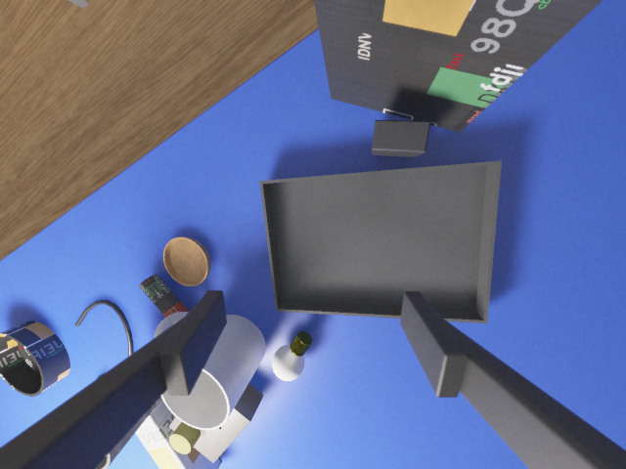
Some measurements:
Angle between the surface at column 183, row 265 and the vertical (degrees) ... 90
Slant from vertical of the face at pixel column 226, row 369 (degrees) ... 0
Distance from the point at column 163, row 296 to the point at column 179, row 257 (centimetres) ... 4.7
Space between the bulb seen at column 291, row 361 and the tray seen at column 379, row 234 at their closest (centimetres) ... 2.3
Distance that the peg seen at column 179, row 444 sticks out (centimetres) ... 1.6
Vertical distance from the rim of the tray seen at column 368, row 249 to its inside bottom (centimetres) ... 1.6
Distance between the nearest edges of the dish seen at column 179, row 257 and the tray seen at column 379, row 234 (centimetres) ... 7.5
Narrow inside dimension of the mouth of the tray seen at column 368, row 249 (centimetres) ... 11.8
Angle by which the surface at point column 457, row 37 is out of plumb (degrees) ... 13
